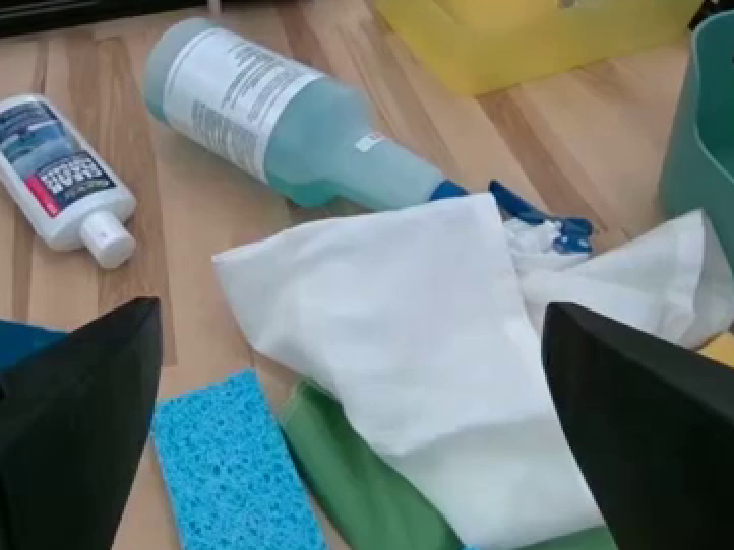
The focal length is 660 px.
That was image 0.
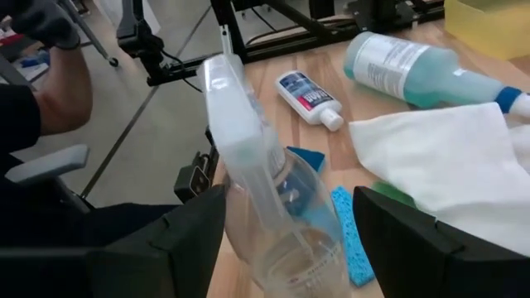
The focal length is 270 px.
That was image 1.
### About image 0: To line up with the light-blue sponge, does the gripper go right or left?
left

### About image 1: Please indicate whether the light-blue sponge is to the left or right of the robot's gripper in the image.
right

